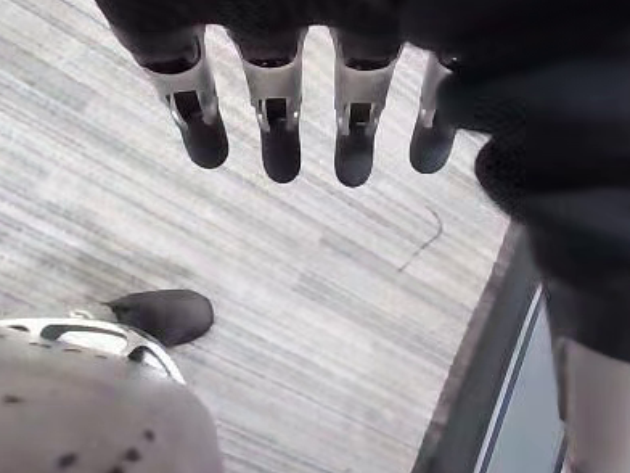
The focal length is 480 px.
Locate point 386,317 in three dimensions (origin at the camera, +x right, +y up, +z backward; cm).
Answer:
(9.7, -10.8, -64.4)

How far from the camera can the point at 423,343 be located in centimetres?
65.4

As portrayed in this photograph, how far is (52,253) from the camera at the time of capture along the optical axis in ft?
1.811

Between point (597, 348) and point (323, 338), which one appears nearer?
point (597, 348)

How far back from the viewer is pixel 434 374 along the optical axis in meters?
0.653

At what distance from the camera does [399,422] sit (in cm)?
62.9

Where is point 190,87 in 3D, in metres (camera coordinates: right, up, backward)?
(-0.034, 0.041, -0.144)

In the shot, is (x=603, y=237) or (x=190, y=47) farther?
(x=190, y=47)

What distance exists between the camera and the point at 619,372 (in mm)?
69

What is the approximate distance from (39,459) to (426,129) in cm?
14.1

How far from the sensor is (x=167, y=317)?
0.512m

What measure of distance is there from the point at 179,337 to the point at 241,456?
16.8 cm

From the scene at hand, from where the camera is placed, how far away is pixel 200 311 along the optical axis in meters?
0.550

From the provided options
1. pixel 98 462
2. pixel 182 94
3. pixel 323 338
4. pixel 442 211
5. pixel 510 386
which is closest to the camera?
pixel 98 462

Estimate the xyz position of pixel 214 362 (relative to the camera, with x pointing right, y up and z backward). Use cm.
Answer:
(-11.9, -15.1, -57.7)

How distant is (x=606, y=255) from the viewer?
0.203 feet

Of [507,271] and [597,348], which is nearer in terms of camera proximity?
[597,348]

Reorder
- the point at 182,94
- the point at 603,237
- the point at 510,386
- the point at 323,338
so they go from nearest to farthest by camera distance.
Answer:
the point at 603,237, the point at 182,94, the point at 510,386, the point at 323,338

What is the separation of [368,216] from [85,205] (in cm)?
34.0

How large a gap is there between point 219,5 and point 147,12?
0.051 feet

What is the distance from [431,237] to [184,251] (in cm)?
33.0

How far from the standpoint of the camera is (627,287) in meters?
0.063

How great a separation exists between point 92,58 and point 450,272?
1.692 ft
